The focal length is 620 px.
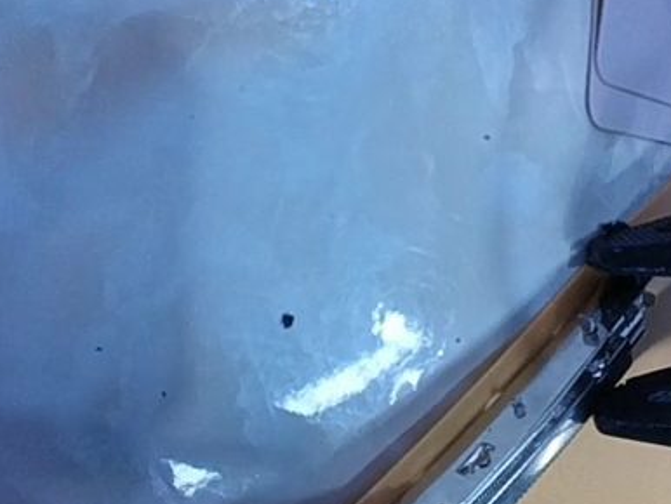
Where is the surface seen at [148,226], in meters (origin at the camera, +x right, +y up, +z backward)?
(-0.024, 0.003, -0.078)

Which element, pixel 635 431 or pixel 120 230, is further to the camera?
pixel 635 431

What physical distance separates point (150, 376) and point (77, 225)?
0.02m

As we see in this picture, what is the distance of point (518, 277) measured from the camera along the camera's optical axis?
117 mm

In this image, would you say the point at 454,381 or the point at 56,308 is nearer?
the point at 56,308

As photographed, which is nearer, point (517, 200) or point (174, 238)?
point (174, 238)

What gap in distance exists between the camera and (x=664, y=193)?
144 millimetres

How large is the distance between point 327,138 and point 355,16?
0.02 m

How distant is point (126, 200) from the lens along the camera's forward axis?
0.07 meters

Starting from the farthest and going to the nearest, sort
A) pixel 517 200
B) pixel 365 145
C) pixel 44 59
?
1. pixel 517 200
2. pixel 365 145
3. pixel 44 59

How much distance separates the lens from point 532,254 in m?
0.12

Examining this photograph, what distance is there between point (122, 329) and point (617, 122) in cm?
11.2

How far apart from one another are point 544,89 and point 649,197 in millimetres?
51

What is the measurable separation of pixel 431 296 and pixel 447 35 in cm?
4.5

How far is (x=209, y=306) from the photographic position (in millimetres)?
84

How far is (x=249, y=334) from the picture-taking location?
0.09 m

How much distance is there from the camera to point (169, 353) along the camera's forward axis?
0.08 meters

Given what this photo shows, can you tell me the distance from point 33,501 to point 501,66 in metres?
0.10

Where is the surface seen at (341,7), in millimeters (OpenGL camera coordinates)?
(0, 36, -86)

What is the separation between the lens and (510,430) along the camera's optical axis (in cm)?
11.5

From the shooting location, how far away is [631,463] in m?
0.16

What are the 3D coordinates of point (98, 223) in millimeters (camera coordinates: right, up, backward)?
(-30, 3, -74)

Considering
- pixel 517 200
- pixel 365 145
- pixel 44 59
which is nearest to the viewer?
pixel 44 59
